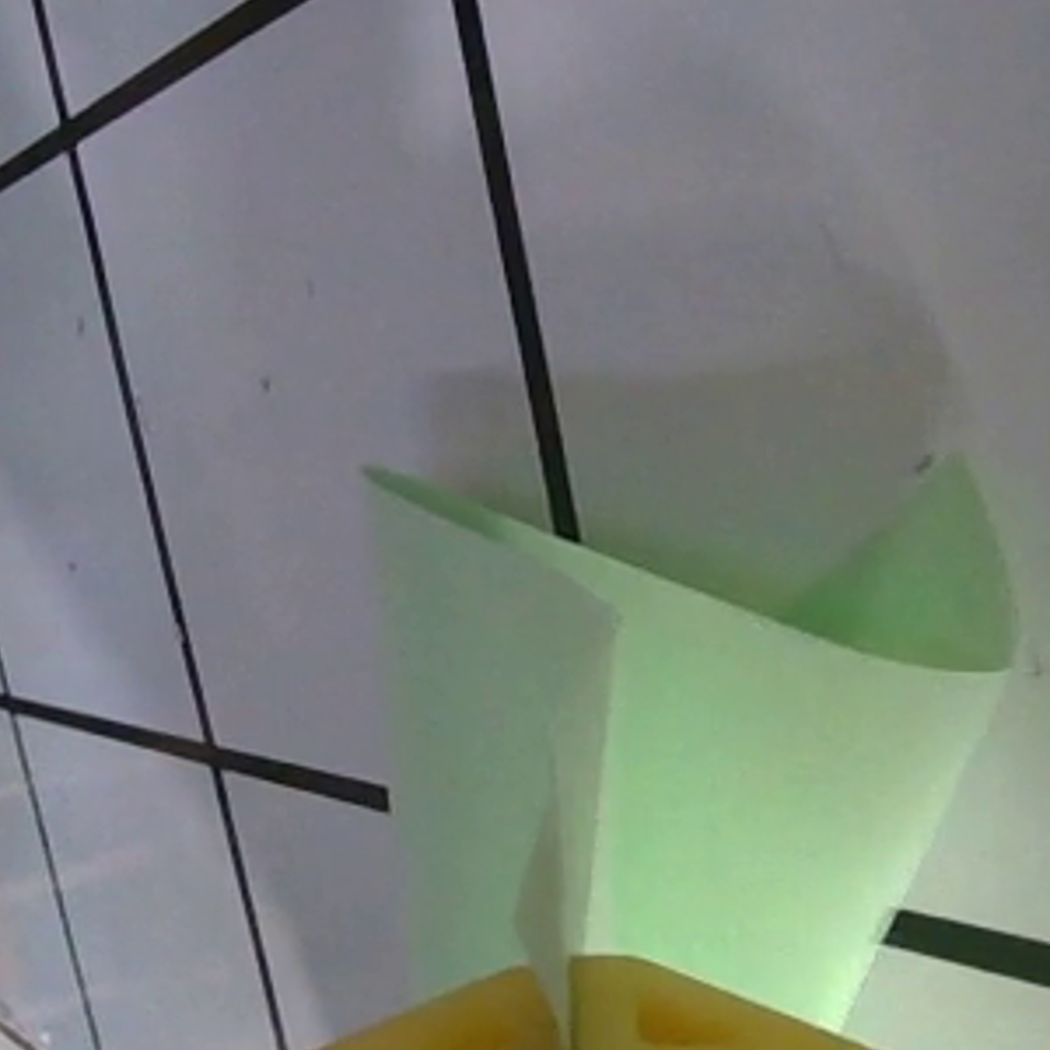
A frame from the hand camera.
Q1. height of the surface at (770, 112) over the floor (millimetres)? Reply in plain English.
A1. Relative to the floor, the height of the surface at (770, 112) is 0 millimetres.

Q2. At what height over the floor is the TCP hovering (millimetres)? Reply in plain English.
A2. The tool tip's height over the floor is 39 millimetres.

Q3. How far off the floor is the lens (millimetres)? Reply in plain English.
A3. The camera is 90 millimetres above the floor.

